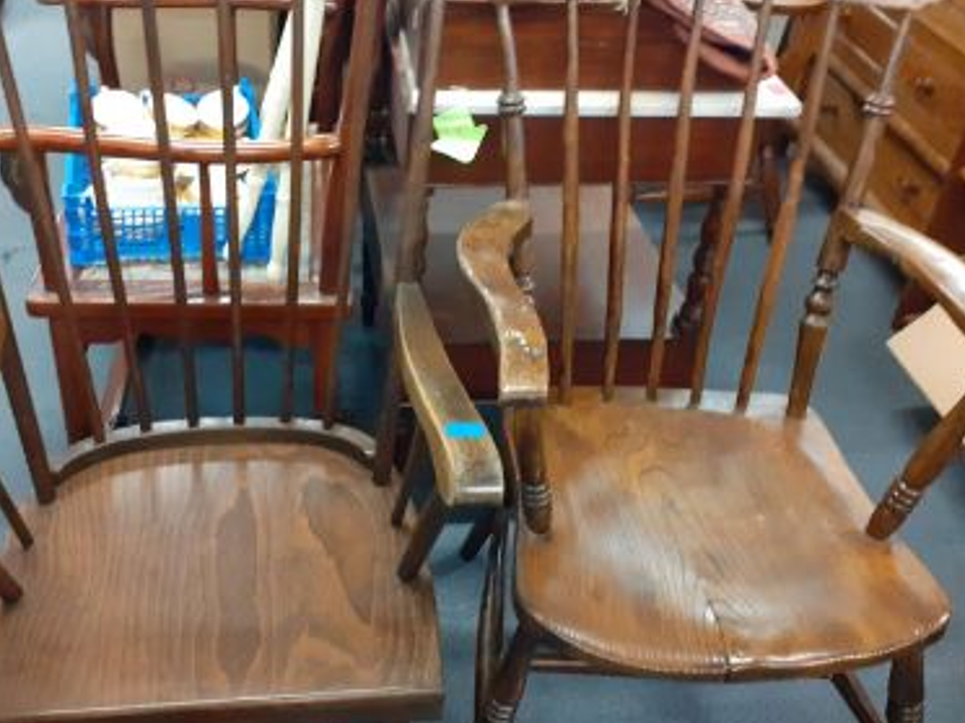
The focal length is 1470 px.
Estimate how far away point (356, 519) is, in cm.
162.8
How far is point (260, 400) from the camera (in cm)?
243.6
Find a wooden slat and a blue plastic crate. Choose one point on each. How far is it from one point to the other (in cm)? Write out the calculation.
Wooden slat: at (99, 195), depth ~ 156.7 cm
Blue plastic crate: at (151, 221), depth ~ 199.0 cm
Offset in the image plane ~ 2.1 cm
Depth offset = 199.0 - 156.7 = 42.3 cm
Straight-line distance = sqrt(offset in the image plane**2 + depth offset**2) = sqrt(2.1**2 + 42.3**2) = 42.4 cm
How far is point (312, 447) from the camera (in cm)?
172.8
